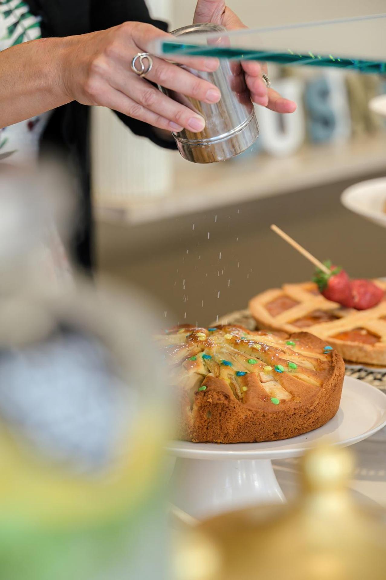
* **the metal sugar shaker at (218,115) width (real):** 3 inches
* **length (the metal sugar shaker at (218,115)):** 5 inches
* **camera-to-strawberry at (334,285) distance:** 51 inches
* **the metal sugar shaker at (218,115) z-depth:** 32 inches
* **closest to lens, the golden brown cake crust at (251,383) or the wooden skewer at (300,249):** The golden brown cake crust
